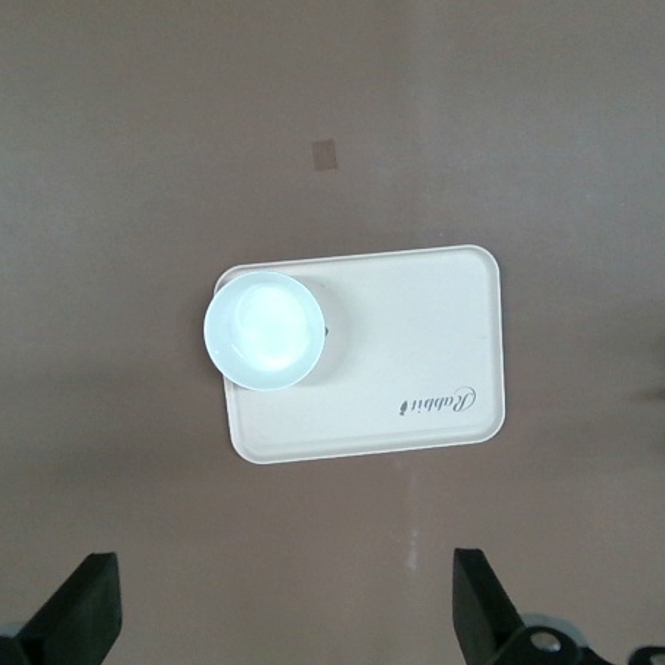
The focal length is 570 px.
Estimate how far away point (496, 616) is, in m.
0.116
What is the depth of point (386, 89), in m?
0.577
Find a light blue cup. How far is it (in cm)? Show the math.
Location: (264, 320)
Edge pixels: (257, 272), (272, 389)
Size in the image = √((272 − 257)² + (389 − 272)²) = 118 px
True size ≈ 11.9 cm
Depth = focal length × true size ÷ size in the image = 570 × 11.9 ÷ 118 = 57.5 cm
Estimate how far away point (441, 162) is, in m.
0.590
